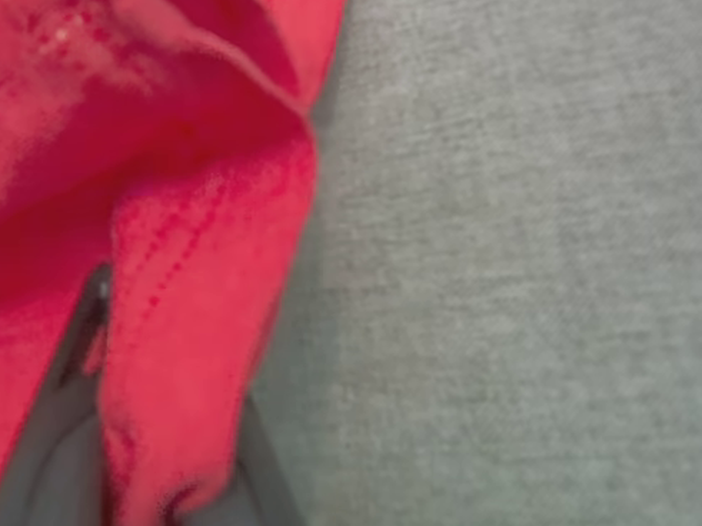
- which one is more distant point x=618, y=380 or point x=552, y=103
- point x=552, y=103
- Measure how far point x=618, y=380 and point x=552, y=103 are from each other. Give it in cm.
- 4.9 cm
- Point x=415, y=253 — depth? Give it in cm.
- 12.4 cm
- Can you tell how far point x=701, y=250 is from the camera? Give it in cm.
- 11.9 cm
